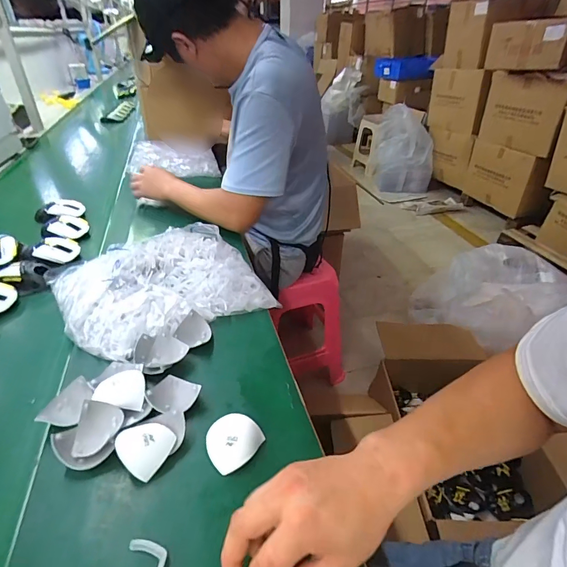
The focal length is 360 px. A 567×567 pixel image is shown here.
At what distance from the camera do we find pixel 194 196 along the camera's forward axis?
82.6 cm

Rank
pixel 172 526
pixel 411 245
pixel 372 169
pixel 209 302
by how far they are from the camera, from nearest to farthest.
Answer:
pixel 172 526, pixel 209 302, pixel 411 245, pixel 372 169

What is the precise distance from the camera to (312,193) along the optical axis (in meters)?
0.922

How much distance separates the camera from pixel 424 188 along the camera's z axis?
2646 mm

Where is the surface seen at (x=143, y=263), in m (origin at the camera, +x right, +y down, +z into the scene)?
(-0.265, -0.038, 0.683)

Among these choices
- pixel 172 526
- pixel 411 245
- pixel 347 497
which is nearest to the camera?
pixel 347 497

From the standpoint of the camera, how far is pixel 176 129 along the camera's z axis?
4.420 feet

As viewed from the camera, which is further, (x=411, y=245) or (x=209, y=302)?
(x=411, y=245)

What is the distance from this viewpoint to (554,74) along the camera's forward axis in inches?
63.45

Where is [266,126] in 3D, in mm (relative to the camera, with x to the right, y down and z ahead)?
(-33, -310, 712)

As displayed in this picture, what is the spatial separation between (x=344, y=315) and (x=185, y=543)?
1.368 metres

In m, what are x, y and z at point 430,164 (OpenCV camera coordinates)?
(1.036, -0.837, 2.548)

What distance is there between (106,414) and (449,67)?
7.955 feet

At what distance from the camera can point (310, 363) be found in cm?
127.5

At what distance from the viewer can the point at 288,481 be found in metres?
0.305

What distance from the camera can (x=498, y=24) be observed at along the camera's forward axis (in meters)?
1.549

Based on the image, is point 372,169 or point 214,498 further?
point 372,169

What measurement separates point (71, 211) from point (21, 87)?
1023mm

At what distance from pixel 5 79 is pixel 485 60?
2.082 m

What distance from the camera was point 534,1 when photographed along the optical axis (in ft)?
5.444

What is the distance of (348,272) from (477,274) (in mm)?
598

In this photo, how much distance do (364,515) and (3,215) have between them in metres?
1.364

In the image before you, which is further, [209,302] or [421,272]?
[421,272]
